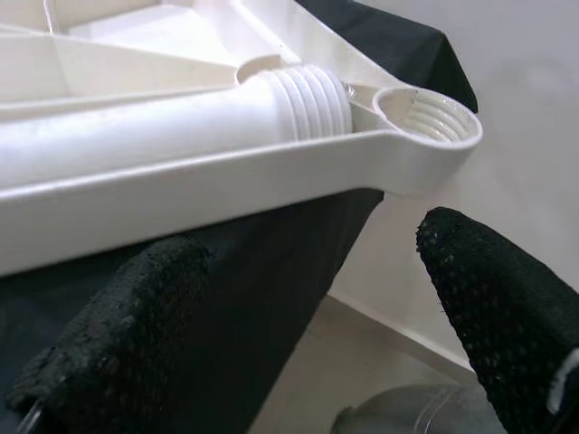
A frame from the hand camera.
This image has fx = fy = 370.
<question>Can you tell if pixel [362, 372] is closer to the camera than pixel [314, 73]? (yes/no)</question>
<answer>no</answer>
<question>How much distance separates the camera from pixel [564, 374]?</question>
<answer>0.055 meters</answer>
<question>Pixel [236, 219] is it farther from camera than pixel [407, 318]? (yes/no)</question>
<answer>no</answer>
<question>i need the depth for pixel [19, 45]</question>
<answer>0.184 meters</answer>
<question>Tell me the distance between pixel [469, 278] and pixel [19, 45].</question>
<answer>0.223 meters</answer>
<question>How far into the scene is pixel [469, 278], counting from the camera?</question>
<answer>0.078 meters</answer>
